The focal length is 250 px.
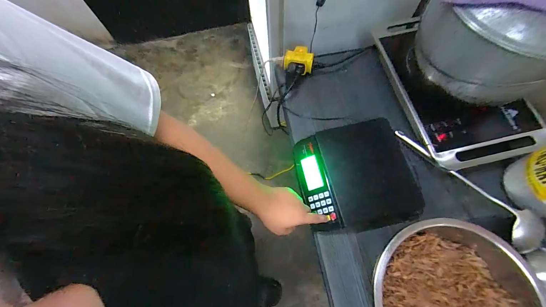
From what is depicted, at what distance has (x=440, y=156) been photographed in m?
0.57

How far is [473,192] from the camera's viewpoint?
0.60 m

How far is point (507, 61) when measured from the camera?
0.44 metres

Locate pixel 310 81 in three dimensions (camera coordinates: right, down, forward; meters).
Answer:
(0.103, -0.200, 0.690)

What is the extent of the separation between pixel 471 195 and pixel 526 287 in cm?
20.9

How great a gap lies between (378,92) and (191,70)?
4.534ft

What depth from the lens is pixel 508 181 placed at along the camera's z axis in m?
0.57

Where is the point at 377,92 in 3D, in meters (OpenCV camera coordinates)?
(0.267, -0.156, 0.638)

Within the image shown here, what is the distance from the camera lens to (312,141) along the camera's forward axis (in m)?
0.59

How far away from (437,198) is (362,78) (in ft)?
1.19

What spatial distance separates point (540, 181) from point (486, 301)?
10.52 inches

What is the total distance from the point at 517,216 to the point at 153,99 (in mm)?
694

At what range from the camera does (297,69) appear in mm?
677

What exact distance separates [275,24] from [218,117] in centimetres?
62.2

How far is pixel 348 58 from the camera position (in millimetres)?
708

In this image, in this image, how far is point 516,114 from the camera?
0.59 metres

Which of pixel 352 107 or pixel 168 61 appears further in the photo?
pixel 168 61

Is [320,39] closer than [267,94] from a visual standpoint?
Yes

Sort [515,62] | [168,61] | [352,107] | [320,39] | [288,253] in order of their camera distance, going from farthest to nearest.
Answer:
[168,61]
[288,253]
[320,39]
[352,107]
[515,62]

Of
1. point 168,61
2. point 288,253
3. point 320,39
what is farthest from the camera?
point 168,61

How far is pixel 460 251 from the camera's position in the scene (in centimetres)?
48.3

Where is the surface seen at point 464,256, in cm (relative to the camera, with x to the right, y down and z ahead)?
(36.6, 19.8, 47.7)
